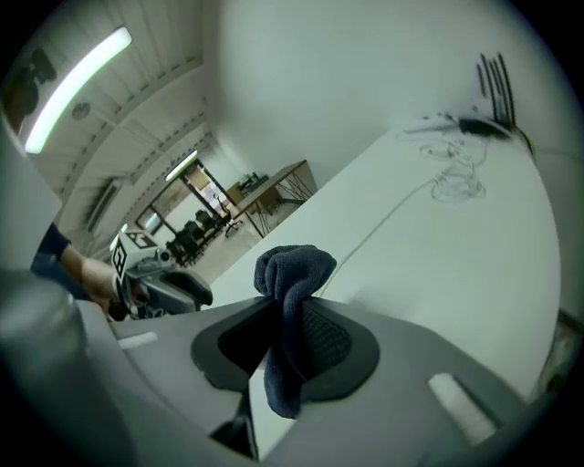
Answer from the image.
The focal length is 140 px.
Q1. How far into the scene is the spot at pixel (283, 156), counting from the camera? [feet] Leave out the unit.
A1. 5.4

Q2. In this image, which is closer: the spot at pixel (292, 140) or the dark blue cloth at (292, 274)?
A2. dark blue cloth at (292, 274)

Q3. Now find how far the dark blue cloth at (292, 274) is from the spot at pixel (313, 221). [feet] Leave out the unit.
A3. 0.9

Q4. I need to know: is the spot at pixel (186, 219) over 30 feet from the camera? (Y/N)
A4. N

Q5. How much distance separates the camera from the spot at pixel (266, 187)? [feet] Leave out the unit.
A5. 4.8

